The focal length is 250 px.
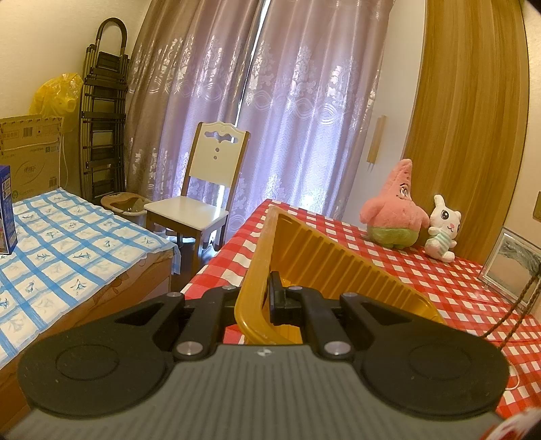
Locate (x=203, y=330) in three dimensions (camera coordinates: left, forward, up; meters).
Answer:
(0.017, 0.064, -0.032)

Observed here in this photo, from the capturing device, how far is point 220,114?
1.55 meters

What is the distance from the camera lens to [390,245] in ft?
2.02

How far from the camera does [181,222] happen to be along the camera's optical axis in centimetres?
129.5

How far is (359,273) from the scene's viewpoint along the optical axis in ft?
0.96

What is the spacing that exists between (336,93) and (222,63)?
778 millimetres

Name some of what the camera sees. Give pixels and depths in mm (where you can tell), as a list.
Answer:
- yellow ribbed tray (325, 261): 296 mm
- white chair (206, 190): 1669 mm
- hanging brown bead necklace (524, 291)
- red-checked table (440, 281): 486 mm

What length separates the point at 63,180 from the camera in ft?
4.27

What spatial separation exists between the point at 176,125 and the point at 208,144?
0.33 m

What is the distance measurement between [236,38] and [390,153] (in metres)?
1.29

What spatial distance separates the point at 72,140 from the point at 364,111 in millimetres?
1962

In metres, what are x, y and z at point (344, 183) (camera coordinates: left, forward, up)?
(-0.504, 1.530, 0.193)

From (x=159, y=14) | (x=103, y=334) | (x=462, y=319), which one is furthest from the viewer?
(x=159, y=14)

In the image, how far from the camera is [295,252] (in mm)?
297

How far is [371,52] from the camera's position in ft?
4.13

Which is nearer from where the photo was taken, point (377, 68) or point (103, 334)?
point (103, 334)

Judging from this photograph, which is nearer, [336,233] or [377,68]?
[336,233]

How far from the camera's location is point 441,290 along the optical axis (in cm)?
44.0
